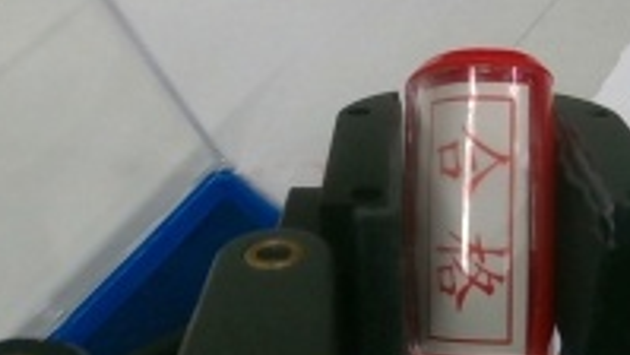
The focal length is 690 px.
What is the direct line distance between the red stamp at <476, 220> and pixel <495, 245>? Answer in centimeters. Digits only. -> 0.5
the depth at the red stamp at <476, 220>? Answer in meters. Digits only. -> 0.096
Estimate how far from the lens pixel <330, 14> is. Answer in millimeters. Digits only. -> 271
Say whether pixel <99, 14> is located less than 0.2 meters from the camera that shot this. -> nope
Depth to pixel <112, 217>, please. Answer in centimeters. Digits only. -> 23.9
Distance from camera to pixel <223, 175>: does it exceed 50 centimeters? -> nope
